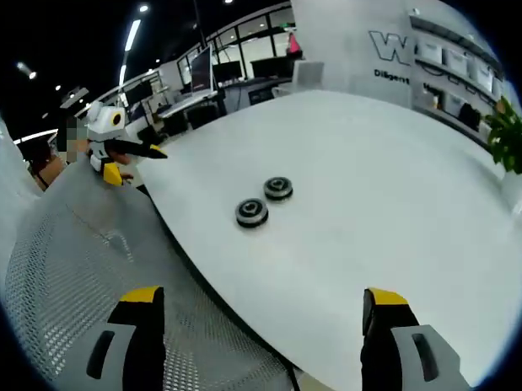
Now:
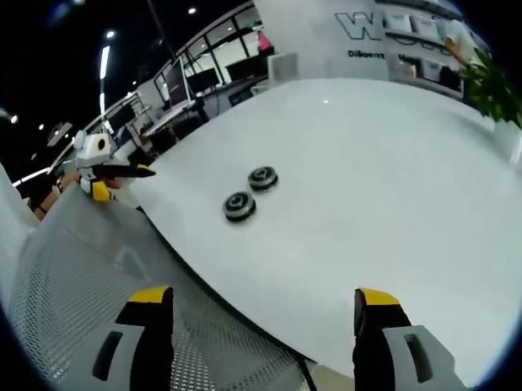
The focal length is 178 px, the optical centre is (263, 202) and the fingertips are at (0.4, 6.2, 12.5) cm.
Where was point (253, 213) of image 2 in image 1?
[265, 222]
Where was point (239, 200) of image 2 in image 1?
[253, 207]
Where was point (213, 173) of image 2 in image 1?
[227, 172]
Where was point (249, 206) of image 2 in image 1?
[262, 215]
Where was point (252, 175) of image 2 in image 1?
[268, 184]
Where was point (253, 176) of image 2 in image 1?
[269, 185]
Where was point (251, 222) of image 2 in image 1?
[262, 231]
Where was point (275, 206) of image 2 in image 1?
[287, 219]
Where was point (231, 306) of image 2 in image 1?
[227, 306]
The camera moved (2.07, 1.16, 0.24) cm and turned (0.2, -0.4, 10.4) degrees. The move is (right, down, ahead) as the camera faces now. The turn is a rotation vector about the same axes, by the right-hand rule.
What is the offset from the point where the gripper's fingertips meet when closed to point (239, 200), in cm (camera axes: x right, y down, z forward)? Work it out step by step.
In image 1: (253, 207)
Lens distortion: small
Without the rotation = (253, 207) rotated by (-0.2, 0.4, -10.4) degrees = (255, 209)
Disparity in x = 255 − 239 = 16 px
Pixels from centre = 255 − 263 = -8 px
Depth = (focal length × move right − pixels from centre × move ahead) ÷ disparity = (178 × 2.07 − (-8) × 0.24) ÷ 16 = (368.46 − (-1.92)) ÷ 16 = 370.38 ÷ 16 = 23.1 cm
Right of the camera ≈ -3.2 cm
Down from the camera ≈ -0.4 cm
Offset = (right, down, depth) − fingertips = (-3.2, -0.4, 23.1) − (0.4, 6.2, 12.5) = (-3.6, -6.6, 10.6) cm
Between the fingers? no
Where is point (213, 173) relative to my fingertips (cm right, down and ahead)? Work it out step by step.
In image 1: (227, 172)
Lens distortion: too large to triangulate
Depth ≈ 34.1 cm
Right of the camera ≈ -9.9 cm
Down from the camera ≈ -5.9 cm
Offset = (right, down, depth) − fingertips = (-9.9, -5.9, 34.1) − (0.4, 6.2, 12.5) = (-10.3, -12.1, 21.6) cm
Between the fingers? no
